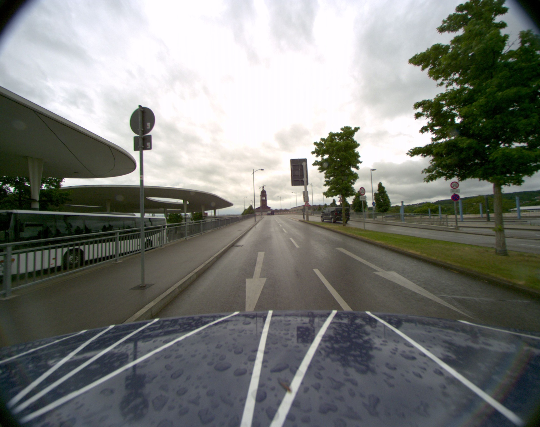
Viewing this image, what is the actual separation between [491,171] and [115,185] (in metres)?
32.4

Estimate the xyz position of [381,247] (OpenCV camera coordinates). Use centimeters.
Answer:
(428, 123, 737)

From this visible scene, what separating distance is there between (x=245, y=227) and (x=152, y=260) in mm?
13706

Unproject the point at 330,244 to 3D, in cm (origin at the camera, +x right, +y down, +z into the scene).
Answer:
(283, 137, 906)

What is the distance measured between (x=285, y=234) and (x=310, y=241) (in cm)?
346

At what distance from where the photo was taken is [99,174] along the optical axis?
16.4 m

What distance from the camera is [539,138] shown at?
4933 millimetres

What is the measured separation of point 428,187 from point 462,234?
11.0m

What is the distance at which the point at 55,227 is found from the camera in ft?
35.7

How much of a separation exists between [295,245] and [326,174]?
323 inches

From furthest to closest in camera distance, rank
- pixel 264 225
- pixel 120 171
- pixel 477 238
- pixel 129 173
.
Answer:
1. pixel 264 225
2. pixel 129 173
3. pixel 120 171
4. pixel 477 238

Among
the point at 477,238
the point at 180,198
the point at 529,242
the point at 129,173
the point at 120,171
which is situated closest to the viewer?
the point at 529,242

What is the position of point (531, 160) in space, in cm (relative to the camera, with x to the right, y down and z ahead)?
(612, -130, 445)

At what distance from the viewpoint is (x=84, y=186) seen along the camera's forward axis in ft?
78.5

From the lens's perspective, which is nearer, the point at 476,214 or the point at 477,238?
the point at 477,238

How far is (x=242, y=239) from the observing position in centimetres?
1235

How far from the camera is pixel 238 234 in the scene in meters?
14.0

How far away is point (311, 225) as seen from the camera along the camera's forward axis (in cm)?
1894

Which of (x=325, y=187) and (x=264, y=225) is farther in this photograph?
(x=264, y=225)

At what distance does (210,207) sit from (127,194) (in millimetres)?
25307

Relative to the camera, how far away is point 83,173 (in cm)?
1530

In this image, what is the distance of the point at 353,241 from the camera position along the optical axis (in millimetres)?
9385

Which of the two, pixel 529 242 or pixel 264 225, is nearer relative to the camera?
pixel 529 242
